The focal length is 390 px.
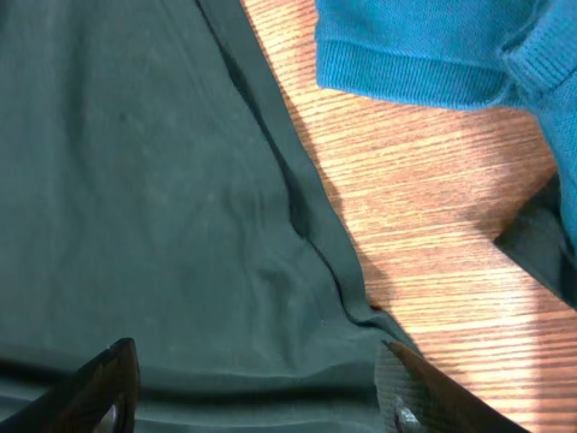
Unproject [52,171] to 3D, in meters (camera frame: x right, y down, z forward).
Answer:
(-0.139, -0.027, 0.220)

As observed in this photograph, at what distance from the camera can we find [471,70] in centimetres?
15.5

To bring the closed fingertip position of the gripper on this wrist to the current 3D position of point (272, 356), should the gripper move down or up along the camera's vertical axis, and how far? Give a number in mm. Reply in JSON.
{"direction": "down", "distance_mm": 48}

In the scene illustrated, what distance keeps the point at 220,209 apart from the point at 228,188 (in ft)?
0.043

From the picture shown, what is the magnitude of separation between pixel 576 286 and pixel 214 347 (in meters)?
0.186

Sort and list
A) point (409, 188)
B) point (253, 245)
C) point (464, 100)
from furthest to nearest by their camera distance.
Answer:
1. point (253, 245)
2. point (409, 188)
3. point (464, 100)

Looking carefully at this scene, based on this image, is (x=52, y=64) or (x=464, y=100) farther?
(x=52, y=64)

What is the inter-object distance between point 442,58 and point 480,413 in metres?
0.136

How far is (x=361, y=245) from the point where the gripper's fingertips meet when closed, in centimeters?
11.4

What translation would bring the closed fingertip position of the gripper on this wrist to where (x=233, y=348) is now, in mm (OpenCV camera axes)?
(-27, 44, 138)

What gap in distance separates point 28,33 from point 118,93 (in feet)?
0.196

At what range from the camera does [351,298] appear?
8.20 inches

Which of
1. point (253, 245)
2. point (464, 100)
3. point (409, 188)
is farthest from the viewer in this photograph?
point (253, 245)

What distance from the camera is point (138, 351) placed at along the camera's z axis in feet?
0.814

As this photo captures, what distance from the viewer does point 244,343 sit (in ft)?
0.754

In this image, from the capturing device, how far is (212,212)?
0.209 m

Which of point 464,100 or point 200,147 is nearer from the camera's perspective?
point 464,100

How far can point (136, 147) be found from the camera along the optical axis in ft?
0.674

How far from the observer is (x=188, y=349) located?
0.785 ft

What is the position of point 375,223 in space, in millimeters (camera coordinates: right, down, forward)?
(42, 3, 194)

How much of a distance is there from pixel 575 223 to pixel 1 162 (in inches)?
11.61

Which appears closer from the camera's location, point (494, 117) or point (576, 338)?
point (494, 117)

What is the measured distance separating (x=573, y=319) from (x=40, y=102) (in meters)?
0.296

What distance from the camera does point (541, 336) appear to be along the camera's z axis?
0.196 meters

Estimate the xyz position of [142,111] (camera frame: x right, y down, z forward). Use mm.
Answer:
(-77, -55, 199)

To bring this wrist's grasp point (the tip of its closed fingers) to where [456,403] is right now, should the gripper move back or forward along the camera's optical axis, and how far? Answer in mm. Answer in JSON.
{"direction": "back", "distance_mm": 30}

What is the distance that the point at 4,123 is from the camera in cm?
21.7
